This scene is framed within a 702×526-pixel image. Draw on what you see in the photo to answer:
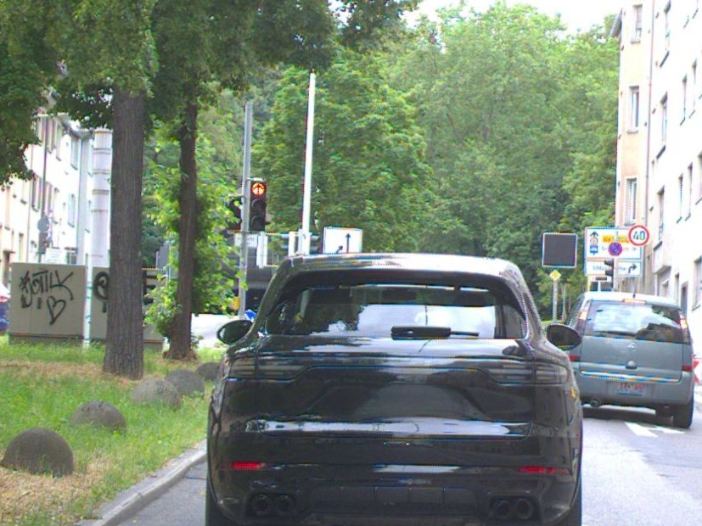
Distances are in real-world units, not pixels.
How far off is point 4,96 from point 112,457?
13177mm

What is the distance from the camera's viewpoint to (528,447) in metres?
14.4

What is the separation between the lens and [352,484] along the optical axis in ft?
47.3

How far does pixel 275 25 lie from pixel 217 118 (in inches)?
95.6

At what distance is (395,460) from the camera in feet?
46.7

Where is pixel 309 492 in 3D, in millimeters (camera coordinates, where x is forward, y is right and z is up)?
(14384, -206, -1130)

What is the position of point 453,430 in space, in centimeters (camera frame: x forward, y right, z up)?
(1429, 51, -82)

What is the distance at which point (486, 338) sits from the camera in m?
14.5

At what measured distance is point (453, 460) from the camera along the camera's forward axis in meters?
14.3

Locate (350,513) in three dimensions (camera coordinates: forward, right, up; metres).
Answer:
(14.39, 0.00, -1.23)

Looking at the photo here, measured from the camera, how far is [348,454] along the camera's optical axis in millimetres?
14298

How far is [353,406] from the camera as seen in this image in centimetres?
1453

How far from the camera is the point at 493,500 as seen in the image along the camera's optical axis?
46.8 ft

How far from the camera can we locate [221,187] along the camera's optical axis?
41.5m
